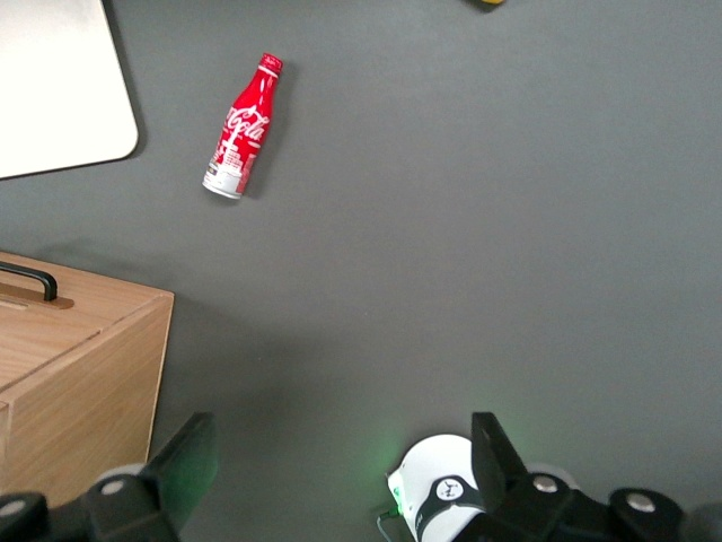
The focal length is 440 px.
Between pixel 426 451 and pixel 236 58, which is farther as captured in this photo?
pixel 426 451

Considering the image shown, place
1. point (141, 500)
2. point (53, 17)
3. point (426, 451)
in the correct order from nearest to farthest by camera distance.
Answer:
point (141, 500)
point (53, 17)
point (426, 451)

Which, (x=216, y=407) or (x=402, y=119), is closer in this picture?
(x=402, y=119)

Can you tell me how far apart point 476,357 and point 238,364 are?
367 millimetres

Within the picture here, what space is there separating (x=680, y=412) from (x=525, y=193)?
45.4 centimetres

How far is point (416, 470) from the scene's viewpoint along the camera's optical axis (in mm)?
694

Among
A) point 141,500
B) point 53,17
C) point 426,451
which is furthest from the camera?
point 426,451

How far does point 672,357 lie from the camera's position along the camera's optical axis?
0.68 metres

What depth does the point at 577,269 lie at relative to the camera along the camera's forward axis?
643 mm

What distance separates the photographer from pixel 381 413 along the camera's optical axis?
0.69 m

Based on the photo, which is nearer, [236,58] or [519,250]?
[236,58]

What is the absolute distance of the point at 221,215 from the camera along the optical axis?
615 millimetres

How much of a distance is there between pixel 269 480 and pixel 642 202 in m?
0.72

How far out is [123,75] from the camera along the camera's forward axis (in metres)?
0.57

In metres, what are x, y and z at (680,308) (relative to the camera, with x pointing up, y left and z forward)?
(-0.057, -0.482, 0.660)

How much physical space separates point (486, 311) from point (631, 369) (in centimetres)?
25.7

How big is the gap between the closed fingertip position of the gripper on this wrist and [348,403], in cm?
55.2

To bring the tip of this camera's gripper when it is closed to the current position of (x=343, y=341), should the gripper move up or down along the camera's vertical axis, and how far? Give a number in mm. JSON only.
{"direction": "down", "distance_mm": 53}

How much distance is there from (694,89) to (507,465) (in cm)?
69.7

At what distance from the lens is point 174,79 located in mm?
574

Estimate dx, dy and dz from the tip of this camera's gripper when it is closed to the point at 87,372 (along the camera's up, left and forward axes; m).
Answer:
(-0.048, 0.272, 0.281)

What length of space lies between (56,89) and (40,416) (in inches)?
16.99

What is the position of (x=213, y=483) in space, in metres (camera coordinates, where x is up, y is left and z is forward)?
(-0.348, 0.250, 0.709)

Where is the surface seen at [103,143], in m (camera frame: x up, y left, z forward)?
(0.173, 0.356, 0.584)

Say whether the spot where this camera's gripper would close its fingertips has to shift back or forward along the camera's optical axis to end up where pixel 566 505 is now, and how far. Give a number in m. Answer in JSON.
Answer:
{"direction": "back", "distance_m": 0.066}

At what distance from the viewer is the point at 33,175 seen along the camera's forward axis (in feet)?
1.95

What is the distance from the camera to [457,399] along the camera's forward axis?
0.69m
